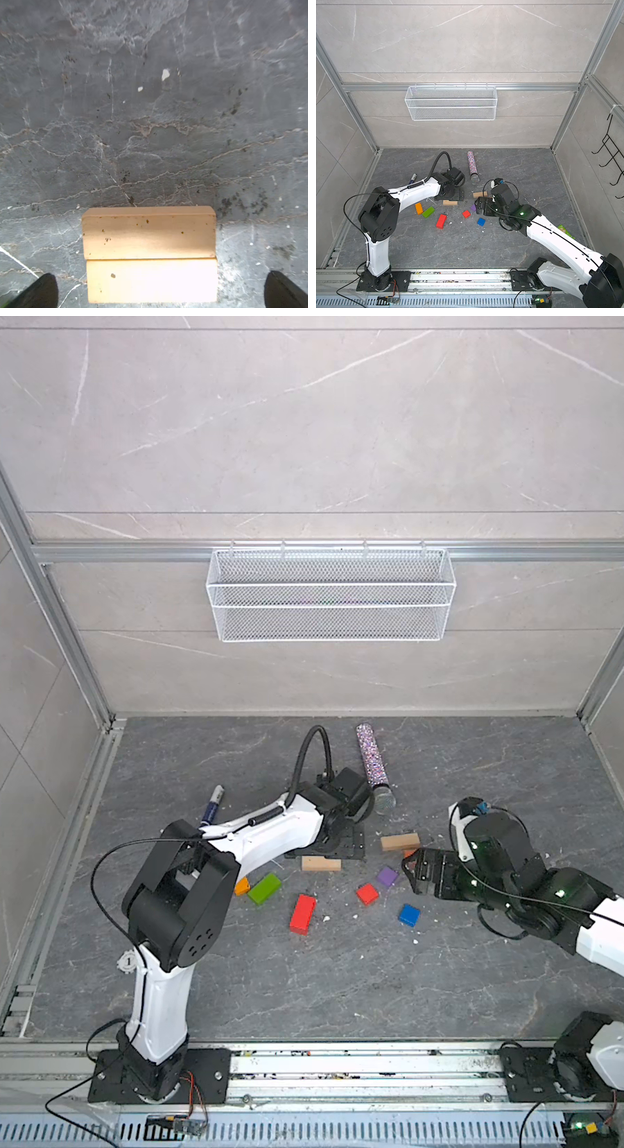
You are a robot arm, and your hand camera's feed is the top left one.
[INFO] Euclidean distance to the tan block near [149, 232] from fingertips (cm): 3
